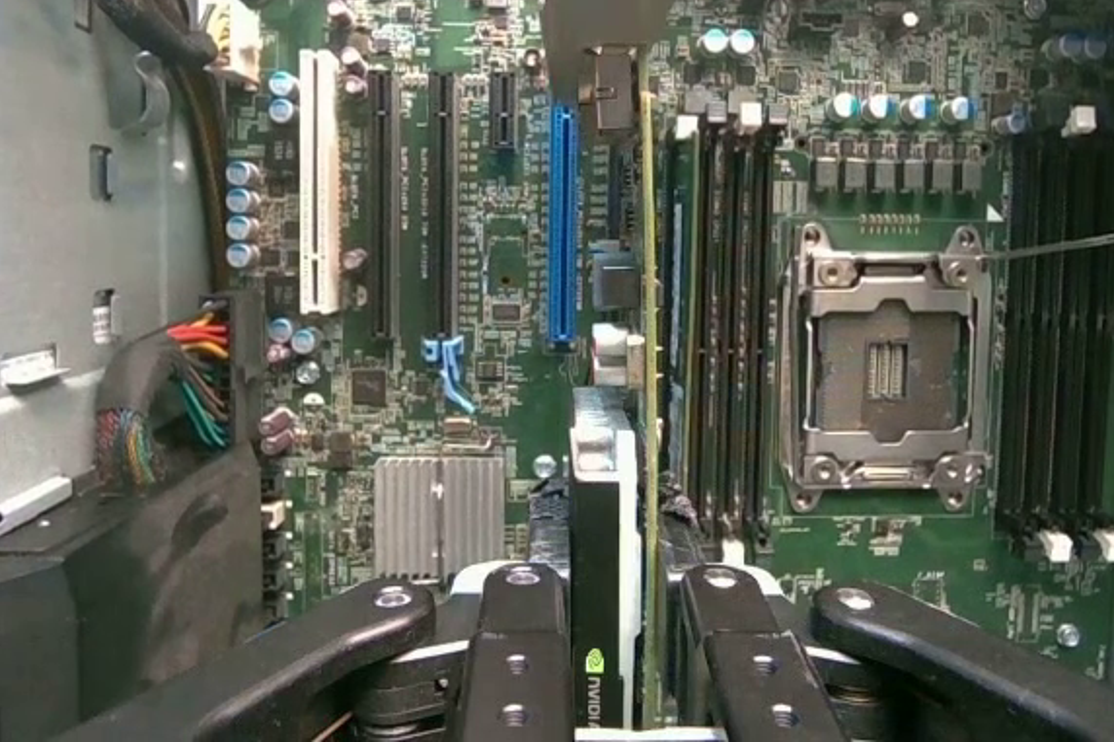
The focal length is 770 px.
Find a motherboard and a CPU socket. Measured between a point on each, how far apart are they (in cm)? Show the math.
Motherboard: at (437, 240), depth ~ 26.0 cm
CPU socket: at (887, 328), depth ~ 27.0 cm
Gap in the image plane ~ 16.0 cm
Depth gap = 27.0 - 26.0 = 1.0 cm
Distance = sqrt(gap in the image plane**2 + depth gap**2) = sqrt(16.0**2 + 1.0**2) = 16.0 cm
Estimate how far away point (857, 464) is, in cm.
27.2
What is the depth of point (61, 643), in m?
0.150
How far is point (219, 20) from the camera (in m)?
0.233
